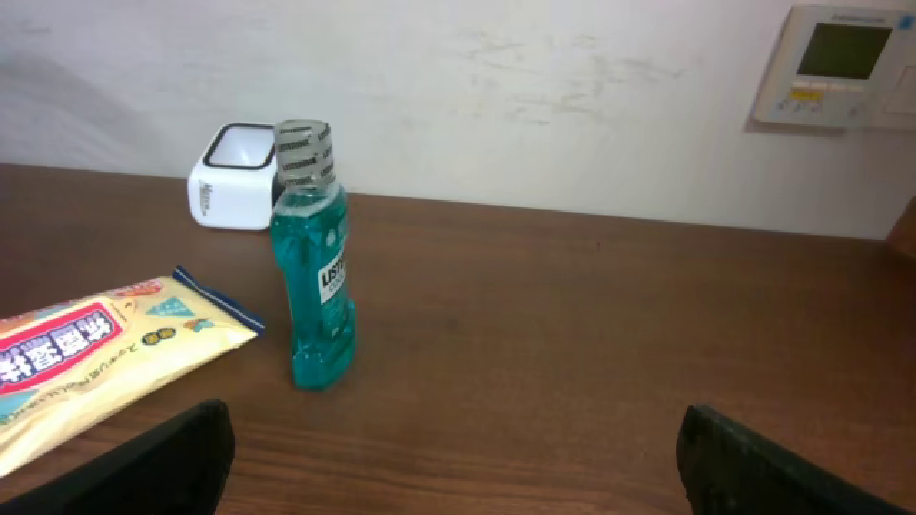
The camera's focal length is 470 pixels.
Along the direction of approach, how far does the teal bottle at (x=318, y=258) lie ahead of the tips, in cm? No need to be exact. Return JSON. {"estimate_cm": 18}
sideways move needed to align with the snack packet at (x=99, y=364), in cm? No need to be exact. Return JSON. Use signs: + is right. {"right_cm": -22}
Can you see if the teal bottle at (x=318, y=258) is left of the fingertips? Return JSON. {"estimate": true}
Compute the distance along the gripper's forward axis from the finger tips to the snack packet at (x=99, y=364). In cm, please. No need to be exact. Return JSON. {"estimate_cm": 16}
